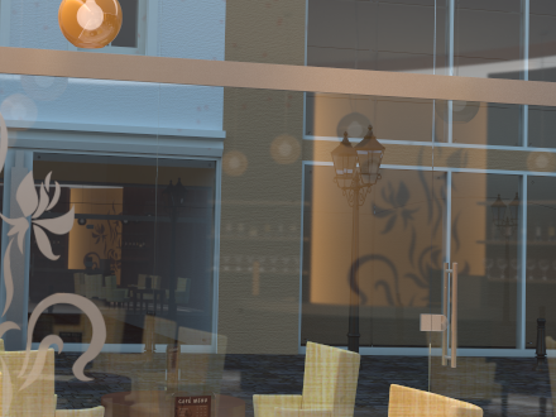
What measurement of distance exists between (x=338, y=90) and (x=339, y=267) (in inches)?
39.8

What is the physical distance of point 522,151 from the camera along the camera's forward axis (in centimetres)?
686

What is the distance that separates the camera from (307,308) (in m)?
6.40

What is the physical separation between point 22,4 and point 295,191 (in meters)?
1.84

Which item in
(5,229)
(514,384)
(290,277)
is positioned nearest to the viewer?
(5,229)

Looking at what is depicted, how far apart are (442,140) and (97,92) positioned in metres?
2.05

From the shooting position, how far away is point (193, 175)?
20.4 ft

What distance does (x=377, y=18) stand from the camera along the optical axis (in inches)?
260

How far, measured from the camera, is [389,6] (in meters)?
6.62

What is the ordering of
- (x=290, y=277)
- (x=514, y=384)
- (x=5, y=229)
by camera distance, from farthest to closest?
(x=514, y=384) → (x=290, y=277) → (x=5, y=229)

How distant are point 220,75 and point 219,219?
2.65 feet

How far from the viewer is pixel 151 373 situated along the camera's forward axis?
6098 millimetres

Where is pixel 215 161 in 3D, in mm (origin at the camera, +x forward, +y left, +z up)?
(6258, 350, 264)

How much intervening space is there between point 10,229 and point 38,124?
587 millimetres

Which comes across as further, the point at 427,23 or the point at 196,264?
the point at 427,23

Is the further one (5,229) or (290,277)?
(290,277)

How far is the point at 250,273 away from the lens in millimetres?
6300

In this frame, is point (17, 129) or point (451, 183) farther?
point (451, 183)

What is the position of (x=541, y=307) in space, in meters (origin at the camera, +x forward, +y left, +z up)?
(6.86, -1.54, -0.59)

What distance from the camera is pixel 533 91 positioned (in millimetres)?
6881

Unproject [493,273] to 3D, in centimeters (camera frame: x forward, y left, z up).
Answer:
(677, -125, -38)

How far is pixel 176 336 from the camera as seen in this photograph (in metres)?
6.15

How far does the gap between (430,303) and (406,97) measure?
1200 millimetres
